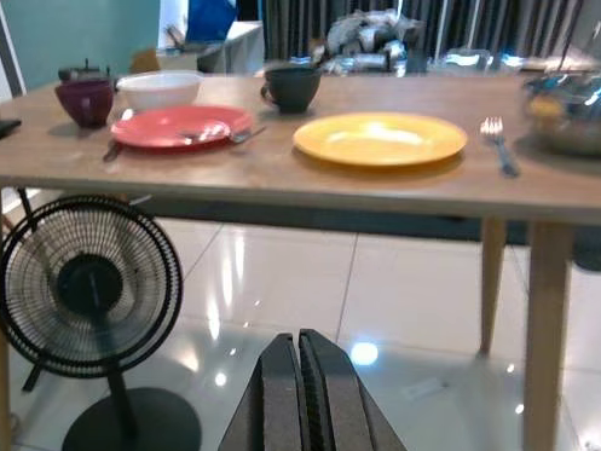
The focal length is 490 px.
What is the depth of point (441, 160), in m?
0.607
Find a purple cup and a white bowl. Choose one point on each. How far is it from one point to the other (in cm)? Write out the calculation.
Purple cup: pixel (86, 99), depth ~ 78.8 cm
White bowl: pixel (172, 87), depth ~ 85.0 cm
Offset across the image ~ 13.7 cm
Depth offset = 85.0 - 78.8 = 6.2 cm
Total distance = sqrt(offset across the image**2 + depth offset**2) = sqrt(13.7**2 + 6.2**2) = 15.0 cm
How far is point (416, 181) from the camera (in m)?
0.560
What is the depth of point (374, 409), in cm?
7.7
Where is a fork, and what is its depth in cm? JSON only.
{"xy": [491, 127], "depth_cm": 68.6}
